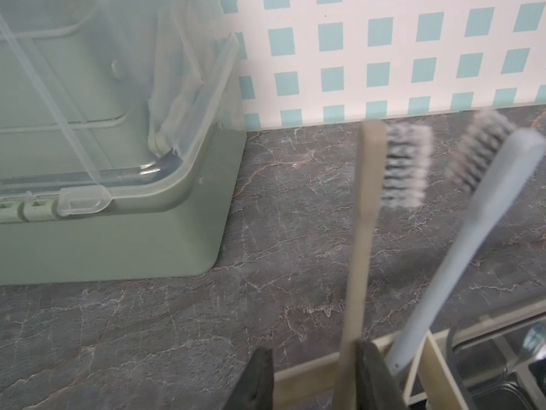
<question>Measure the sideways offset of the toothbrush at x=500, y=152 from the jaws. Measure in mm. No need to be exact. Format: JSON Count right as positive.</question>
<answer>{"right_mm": 44}</answer>
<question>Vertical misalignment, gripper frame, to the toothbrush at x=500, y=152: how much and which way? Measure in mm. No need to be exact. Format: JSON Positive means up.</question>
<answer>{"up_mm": 60}</answer>
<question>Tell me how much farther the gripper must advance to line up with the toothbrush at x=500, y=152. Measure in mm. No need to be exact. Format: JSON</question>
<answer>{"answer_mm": 8}</answer>
